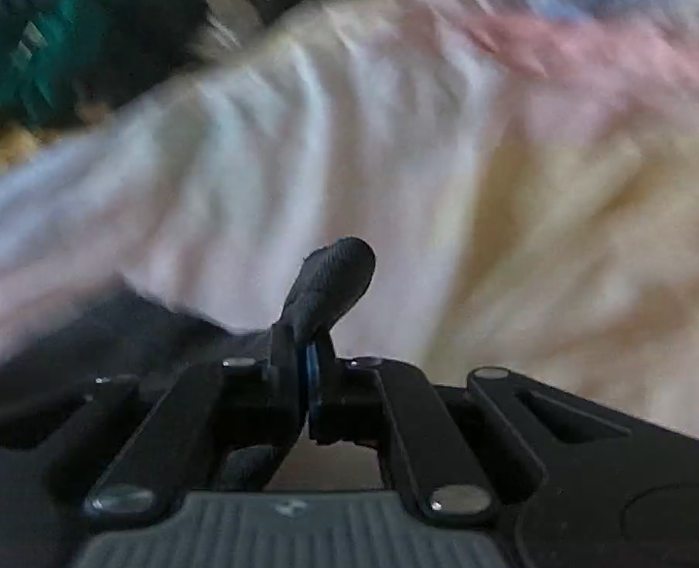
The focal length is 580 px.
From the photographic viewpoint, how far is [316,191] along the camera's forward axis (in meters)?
0.38

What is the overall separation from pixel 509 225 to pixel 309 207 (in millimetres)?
128

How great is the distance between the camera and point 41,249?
0.39m

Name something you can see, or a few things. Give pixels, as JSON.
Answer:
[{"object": "black garment", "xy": [332, 275]}]

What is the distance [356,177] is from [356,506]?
342 mm

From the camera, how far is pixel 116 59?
1.06 m

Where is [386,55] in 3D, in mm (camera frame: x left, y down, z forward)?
(-37, -212, 513)

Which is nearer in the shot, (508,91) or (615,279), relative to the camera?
(615,279)

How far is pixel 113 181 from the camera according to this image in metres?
0.43

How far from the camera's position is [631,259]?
0.913 feet

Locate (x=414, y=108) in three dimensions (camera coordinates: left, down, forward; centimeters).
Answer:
(-5.3, -13.8, 44.4)

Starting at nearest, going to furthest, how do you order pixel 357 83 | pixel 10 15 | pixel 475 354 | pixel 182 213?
pixel 475 354 → pixel 182 213 → pixel 357 83 → pixel 10 15

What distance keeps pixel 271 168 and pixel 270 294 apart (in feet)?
0.42

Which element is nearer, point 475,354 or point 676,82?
point 475,354

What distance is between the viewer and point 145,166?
1.434ft

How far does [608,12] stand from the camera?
1.660 feet

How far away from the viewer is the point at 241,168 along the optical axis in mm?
419

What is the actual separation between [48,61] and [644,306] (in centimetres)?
114.9
